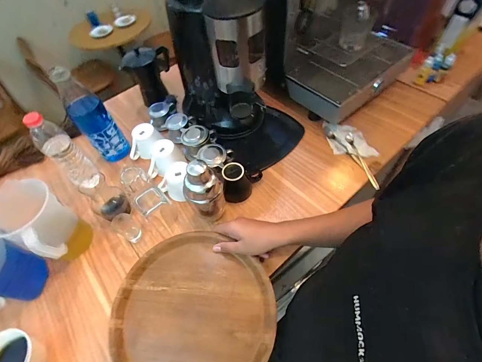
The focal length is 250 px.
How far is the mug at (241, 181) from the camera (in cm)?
60.5
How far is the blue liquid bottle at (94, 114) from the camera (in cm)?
63.9
